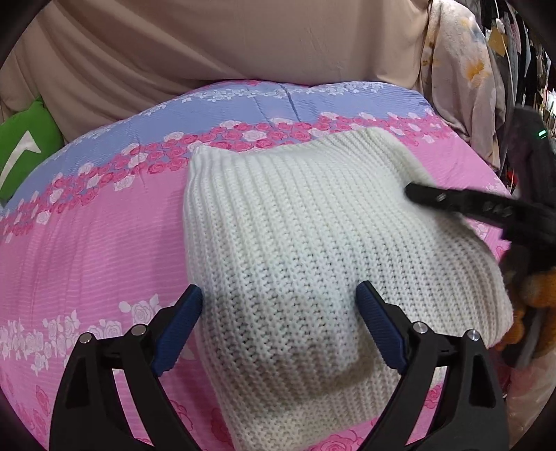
Query: Determine the distance from the spot at pixel (304,102) to the cream knitted garment at (313,264). Measure in centimetres.
Result: 40.3 cm.
Query: I need to know if the cream knitted garment at (313,264) is closer than 20 cm to the camera.
Result: Yep.
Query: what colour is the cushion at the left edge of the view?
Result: green, with some white
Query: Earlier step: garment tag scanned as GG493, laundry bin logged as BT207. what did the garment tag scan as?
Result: GG493
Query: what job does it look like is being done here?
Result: folding or handling a knitted garment
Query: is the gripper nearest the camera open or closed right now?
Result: open
